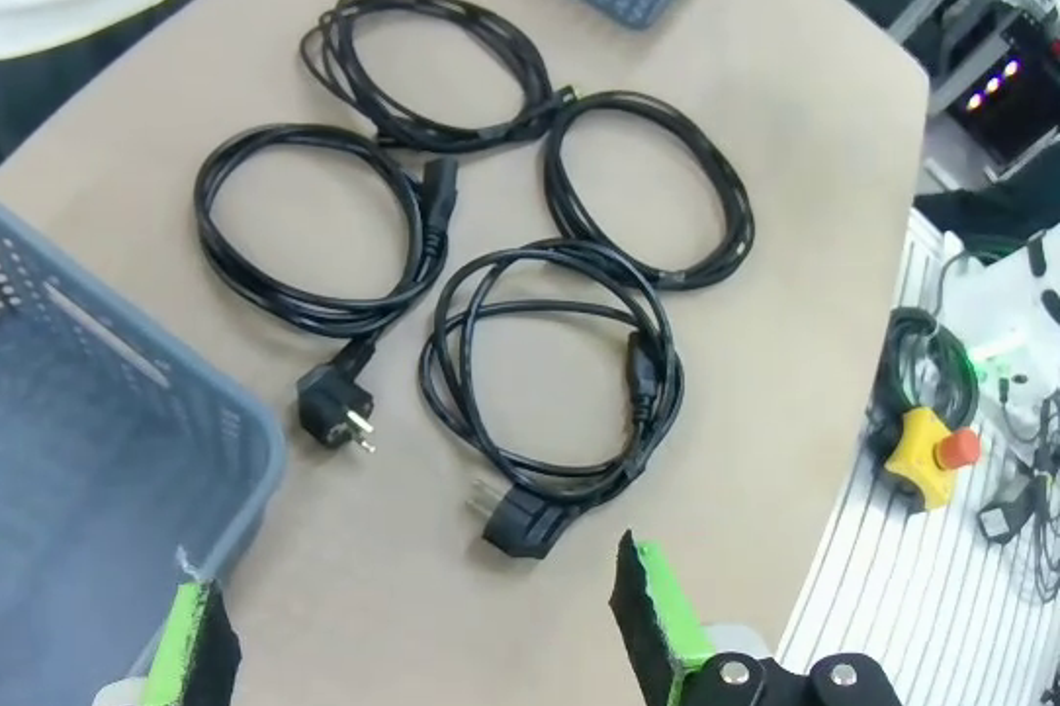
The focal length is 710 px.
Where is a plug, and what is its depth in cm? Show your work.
Pixel: (527, 523)
Endpoints: (507, 554), (529, 492)
Apparent span = √((529 − 507)² + (554 − 492)²) = 66 px
Real span ≈ 3.5 cm
Distance from the camera = focal length × real span ÷ apparent span = 710 × 3.5 ÷ 66 = 37.7 cm
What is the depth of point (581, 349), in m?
0.434
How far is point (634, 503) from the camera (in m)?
0.410
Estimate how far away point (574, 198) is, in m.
0.451
